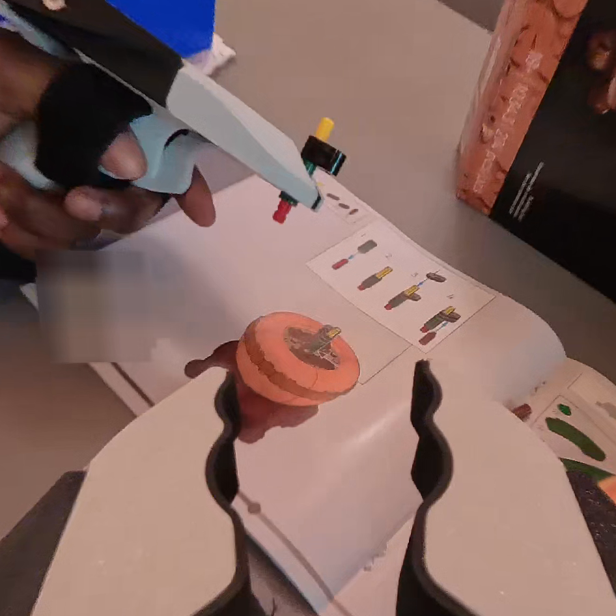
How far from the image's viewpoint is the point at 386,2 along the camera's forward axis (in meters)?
0.494

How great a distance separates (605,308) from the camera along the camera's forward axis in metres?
0.283

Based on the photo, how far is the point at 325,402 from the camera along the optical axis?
225 millimetres

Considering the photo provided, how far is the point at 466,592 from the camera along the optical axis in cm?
6.3

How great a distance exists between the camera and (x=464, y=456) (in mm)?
89

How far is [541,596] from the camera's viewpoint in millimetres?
62

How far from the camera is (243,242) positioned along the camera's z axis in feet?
0.949

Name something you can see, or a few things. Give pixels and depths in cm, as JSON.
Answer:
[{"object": "pot", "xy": [296, 358], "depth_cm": 24.1}, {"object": "booklet", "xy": [385, 449], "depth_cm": 21.2}, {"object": "rod assembly", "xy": [323, 153], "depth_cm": 19.9}]
